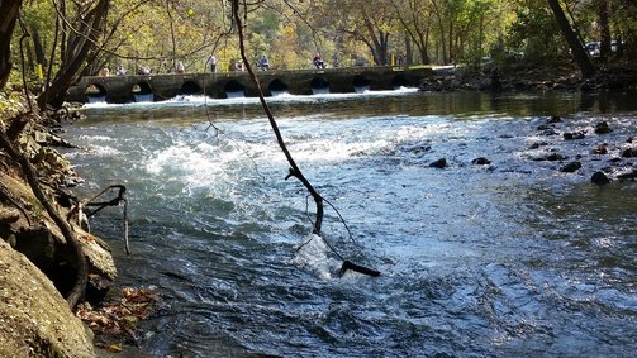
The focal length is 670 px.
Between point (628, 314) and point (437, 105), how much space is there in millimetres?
20271

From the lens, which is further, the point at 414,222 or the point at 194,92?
the point at 194,92

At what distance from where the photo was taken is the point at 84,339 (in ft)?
11.8

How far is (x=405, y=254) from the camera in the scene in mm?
7151

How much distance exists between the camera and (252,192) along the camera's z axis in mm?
10657

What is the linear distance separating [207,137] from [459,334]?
1374 centimetres

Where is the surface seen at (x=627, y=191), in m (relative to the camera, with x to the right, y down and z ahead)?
(4.27, 0.18, 9.66)

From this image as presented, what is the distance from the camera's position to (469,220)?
857cm

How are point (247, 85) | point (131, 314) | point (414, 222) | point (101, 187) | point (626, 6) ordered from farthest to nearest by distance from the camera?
point (247, 85) → point (626, 6) → point (101, 187) → point (414, 222) → point (131, 314)

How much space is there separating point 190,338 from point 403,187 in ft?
21.8

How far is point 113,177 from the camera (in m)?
11.9

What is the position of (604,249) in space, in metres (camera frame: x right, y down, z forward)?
(2.88, 0.72, 7.00)

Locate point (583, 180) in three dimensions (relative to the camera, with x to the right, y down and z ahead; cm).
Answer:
(404, 2, 1062)

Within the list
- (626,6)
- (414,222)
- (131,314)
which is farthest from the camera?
(626,6)

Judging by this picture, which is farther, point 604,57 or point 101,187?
point 604,57

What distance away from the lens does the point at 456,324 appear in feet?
17.3

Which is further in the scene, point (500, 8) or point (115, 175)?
point (500, 8)

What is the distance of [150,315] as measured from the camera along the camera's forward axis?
517cm

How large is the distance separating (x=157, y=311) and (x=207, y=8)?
26.9 feet

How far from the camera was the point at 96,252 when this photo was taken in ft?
18.7

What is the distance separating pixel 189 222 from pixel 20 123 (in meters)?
2.41

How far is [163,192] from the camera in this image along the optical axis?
34.8ft

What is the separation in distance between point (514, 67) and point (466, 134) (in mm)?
18055
